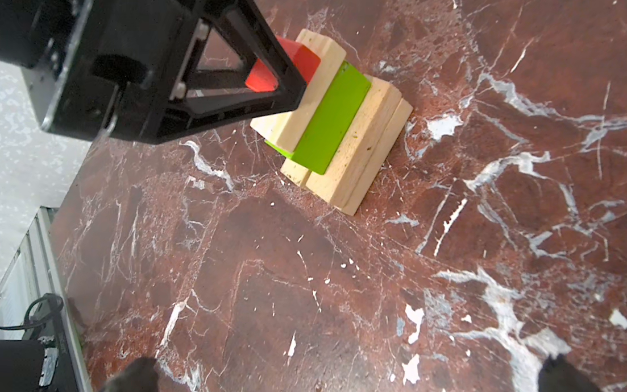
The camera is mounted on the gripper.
* **the lime-green brick at (331,126) depth (from camera):** 218 mm.
* **direct distance the lime-green brick at (331,126)–point (549,64):** 120 mm.
* **point (330,8) ↔ point (186,125) distance:** 222 mm.
* **3D dist point (440,20) to point (281,185):** 160 mm.
* **point (440,20) depth estimate:** 238 mm.
* **depth of point (538,202):** 175 mm.
* **straight-line distance point (538,202) to point (577,46):** 78 mm.
* **relative depth point (281,185) wrt point (186,125):** 154 mm.
